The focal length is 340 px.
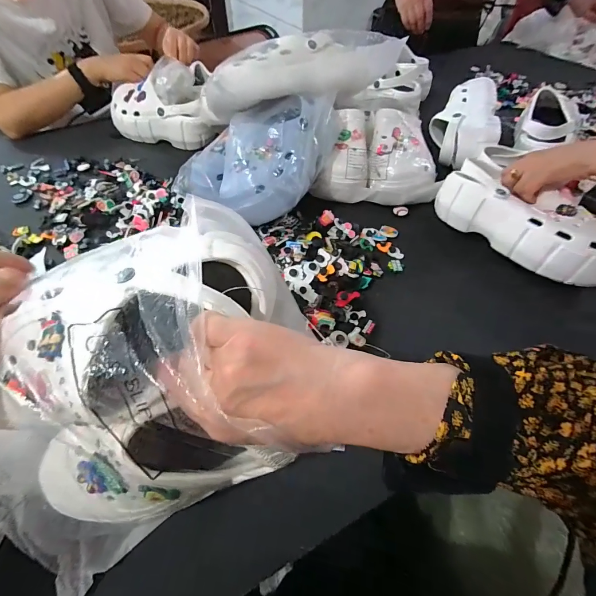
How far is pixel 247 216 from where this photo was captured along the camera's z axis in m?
0.52

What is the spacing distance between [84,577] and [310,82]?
0.72m

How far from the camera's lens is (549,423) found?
6.92 inches

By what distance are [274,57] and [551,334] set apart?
59.4cm

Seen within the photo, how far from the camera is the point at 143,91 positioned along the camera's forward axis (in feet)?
2.34

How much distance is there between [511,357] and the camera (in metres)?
0.20

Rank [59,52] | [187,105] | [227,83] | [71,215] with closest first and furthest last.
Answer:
[227,83], [71,215], [187,105], [59,52]

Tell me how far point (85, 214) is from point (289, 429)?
58.1cm

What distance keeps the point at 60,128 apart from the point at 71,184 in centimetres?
28.3

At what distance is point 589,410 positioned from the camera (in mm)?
177

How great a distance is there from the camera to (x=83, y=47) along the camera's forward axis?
0.89m

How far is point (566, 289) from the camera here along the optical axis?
0.47 m

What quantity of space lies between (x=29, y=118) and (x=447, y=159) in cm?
92.4

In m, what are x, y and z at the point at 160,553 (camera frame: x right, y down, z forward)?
(-0.127, 0.237, 0.313)

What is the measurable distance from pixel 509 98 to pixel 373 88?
430 millimetres

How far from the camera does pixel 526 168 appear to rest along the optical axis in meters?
0.50

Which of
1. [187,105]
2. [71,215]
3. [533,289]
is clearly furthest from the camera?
[187,105]

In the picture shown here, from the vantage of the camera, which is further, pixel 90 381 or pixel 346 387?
pixel 90 381

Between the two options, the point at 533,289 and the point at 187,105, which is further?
the point at 187,105

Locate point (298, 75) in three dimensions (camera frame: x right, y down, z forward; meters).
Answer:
(0.000, -0.383, 0.579)

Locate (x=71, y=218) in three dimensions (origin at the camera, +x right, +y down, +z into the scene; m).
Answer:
(-0.390, -0.137, 0.579)

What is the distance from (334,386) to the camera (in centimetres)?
18.9

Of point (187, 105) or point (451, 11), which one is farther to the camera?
point (451, 11)
